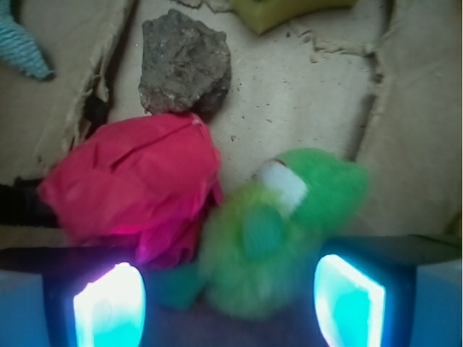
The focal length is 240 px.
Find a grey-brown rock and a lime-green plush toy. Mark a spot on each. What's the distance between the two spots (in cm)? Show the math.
Grey-brown rock: pixel (184, 61), depth ≈ 7.9 cm
Lime-green plush toy: pixel (282, 224), depth ≈ 7.2 cm
Offset across the image ≈ 6.1 cm
Depth offset = 7.9 − 7.2 = 0.7 cm
Distance = √(offset across the image² + depth offset²) = √(6.1² + 0.7²) = 6.1 cm
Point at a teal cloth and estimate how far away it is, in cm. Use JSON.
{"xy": [22, 43], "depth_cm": 8.5}
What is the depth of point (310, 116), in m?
0.103
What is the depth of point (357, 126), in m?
0.102
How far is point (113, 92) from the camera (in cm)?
10.2
